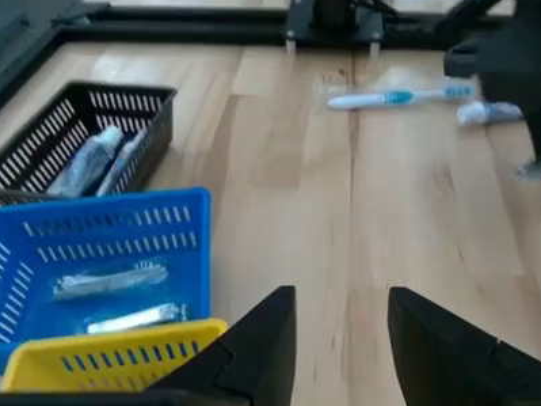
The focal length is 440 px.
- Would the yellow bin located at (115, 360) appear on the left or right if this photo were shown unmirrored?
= left
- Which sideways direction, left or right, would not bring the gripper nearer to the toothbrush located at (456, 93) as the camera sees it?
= left
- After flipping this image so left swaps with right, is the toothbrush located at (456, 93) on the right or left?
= left
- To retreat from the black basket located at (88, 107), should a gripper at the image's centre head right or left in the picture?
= right
